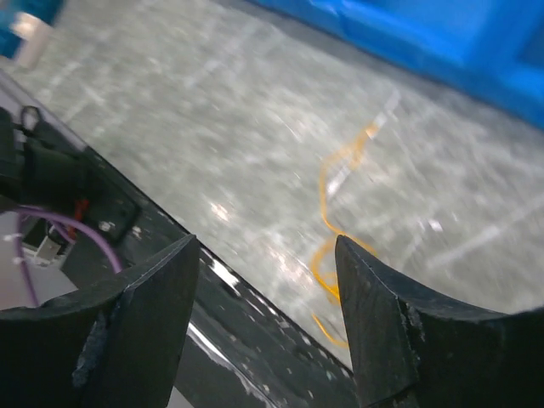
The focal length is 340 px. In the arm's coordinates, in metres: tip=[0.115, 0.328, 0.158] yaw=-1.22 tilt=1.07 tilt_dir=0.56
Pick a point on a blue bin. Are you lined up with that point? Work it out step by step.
Blue bin: at (478, 46)
Spot straight below the gripper: (333, 249)
Error right in the image: about 0.109 m
Error up in the image: about 0.125 m
Image right, in the arm's axes = (cos(yaw), sin(yaw)) = (cos(-1.22), sin(-1.22)) = (0.344, -0.939)
Image up, in the arm's axes = (-sin(yaw), cos(yaw)) = (0.939, 0.344)
Move = error right * image right + error up * image up = 0.109 * (0.344, -0.939) + 0.125 * (0.939, 0.344) = (0.155, -0.059) m
New position = tip + move = (0.115, 0.328) + (0.155, -0.059) = (0.270, 0.269) m
Length of the move = sqrt(0.155^2 + (-0.059)^2) = 0.166 m
Lined up (within 0.02 m)? 0.166 >= 0.02, so no
